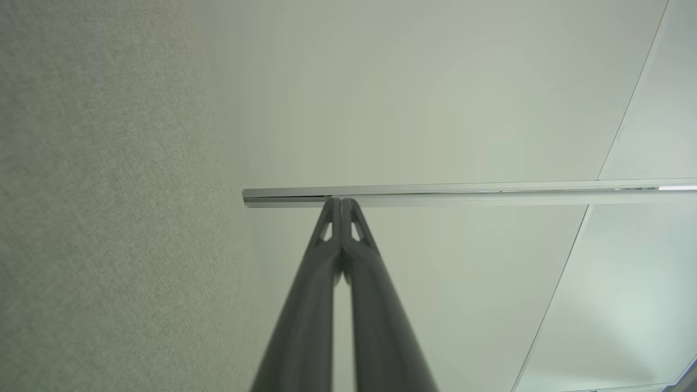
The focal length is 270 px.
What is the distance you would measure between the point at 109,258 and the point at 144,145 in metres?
0.088

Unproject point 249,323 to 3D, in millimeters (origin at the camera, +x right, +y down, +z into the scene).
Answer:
(-154, 211, 410)

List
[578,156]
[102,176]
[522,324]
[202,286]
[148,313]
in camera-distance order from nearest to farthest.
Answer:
[102,176] → [148,313] → [202,286] → [578,156] → [522,324]

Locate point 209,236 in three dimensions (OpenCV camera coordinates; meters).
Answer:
(-0.158, 0.055, 0.300)

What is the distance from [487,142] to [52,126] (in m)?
0.676

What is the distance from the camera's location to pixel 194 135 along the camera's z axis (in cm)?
27.9

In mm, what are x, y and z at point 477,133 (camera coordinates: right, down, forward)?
(291, -123, 597)

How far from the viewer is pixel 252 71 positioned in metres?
0.554

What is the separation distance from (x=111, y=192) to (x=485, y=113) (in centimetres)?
63.2

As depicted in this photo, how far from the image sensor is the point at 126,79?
0.623 feet

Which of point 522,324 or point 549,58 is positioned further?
point 522,324

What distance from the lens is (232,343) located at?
0.341 metres

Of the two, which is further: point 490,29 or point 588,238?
point 588,238

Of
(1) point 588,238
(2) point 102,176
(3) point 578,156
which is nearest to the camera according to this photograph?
(2) point 102,176

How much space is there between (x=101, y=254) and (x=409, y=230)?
0.642m

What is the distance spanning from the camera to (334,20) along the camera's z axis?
1.674 feet

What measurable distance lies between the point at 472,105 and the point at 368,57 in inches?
9.60

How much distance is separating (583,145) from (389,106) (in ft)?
1.528

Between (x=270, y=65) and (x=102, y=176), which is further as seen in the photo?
(x=270, y=65)

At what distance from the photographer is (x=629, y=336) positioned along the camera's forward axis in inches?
32.13

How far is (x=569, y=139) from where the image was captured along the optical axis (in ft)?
1.960

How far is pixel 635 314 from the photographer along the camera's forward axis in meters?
0.784

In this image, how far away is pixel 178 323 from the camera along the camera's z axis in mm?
235
